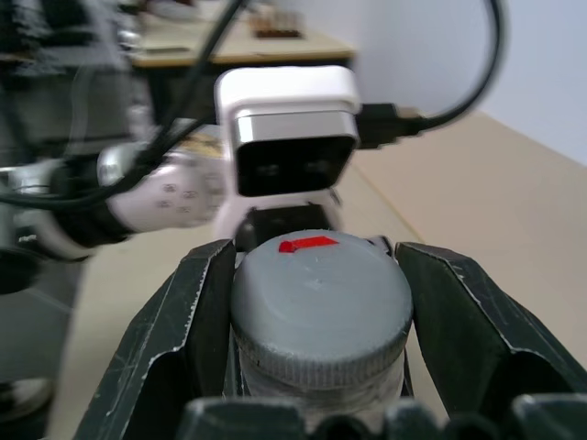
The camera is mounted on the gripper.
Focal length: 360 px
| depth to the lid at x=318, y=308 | 9 centimetres |
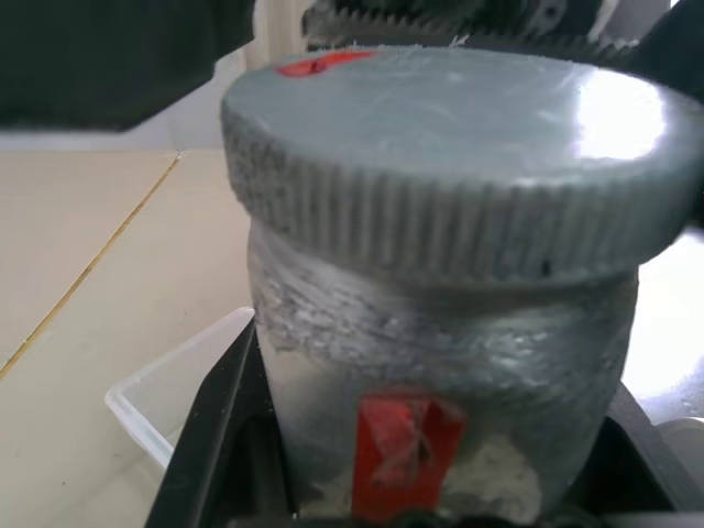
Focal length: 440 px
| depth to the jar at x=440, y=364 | 6 centimetres |
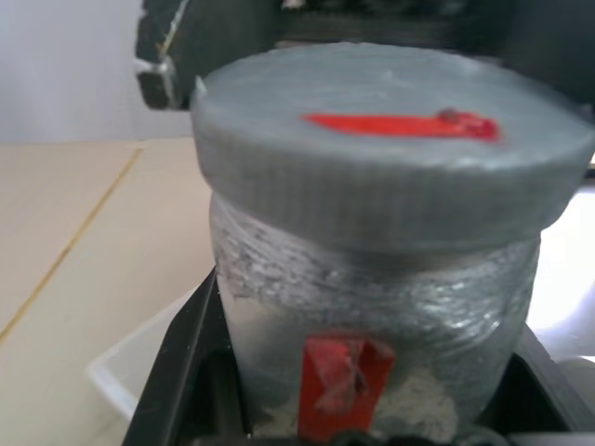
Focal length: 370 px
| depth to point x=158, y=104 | 6 centimetres |
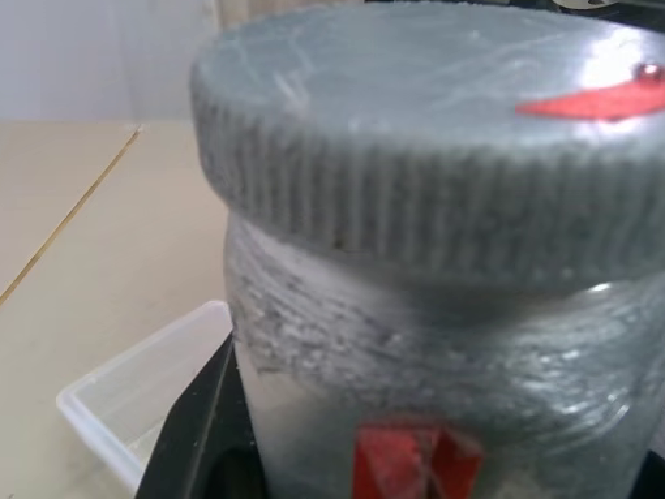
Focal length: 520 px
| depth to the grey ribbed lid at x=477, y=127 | 5 centimetres |
